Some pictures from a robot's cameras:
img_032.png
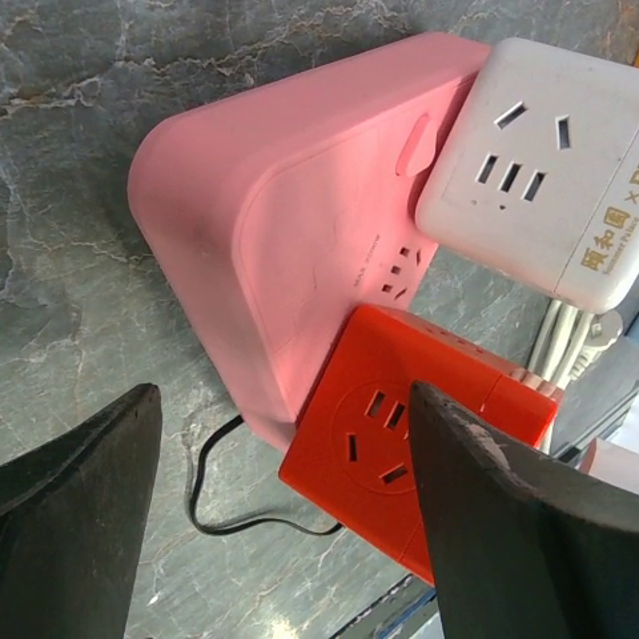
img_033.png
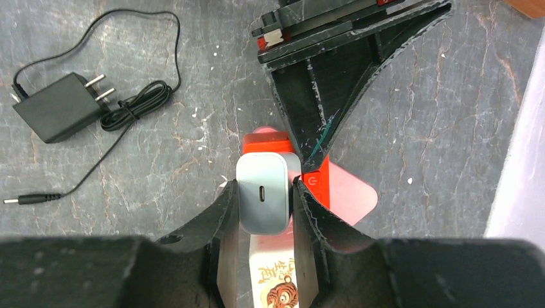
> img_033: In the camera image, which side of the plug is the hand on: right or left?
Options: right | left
right
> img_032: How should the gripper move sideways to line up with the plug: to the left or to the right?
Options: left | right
right
